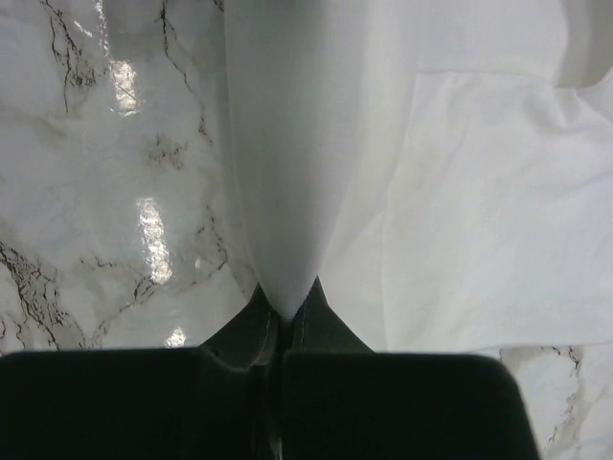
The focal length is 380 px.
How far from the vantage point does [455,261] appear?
0.182 m

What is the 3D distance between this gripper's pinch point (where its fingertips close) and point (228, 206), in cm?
4.5

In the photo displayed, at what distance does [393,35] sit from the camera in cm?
15.2

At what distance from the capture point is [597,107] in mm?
173

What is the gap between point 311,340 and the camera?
83 millimetres

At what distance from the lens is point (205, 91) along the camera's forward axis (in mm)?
152

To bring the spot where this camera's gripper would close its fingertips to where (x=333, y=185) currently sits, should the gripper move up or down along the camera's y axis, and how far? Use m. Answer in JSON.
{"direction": "up", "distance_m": 0.040}

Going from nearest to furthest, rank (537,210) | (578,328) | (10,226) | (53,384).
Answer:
(53,384) < (10,226) < (537,210) < (578,328)

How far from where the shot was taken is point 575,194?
182 millimetres

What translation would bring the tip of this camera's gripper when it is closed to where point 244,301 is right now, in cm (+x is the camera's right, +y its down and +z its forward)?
(-2.4, 1.3, 2.8)

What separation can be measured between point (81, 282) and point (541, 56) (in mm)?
226

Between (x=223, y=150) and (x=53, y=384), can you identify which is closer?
(x=53, y=384)

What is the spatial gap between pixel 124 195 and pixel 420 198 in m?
0.129

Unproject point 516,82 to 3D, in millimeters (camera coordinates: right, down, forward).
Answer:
(92, -66, 165)

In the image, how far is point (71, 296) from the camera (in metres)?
0.164

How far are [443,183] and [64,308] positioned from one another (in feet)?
0.587

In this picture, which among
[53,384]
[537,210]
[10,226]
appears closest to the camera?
[53,384]

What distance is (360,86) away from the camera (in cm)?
15.4

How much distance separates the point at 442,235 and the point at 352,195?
49 millimetres

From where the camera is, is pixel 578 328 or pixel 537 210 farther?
pixel 578 328

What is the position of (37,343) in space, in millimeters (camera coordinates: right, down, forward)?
(-122, 50, 167)

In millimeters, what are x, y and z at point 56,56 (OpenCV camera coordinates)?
(-96, -67, 141)

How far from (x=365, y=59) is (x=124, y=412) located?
0.499ft

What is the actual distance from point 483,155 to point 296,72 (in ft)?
0.301

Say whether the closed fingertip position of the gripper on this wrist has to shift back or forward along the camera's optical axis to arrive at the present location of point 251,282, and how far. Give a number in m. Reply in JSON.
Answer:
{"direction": "forward", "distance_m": 0.026}

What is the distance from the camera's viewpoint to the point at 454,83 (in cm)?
16.2
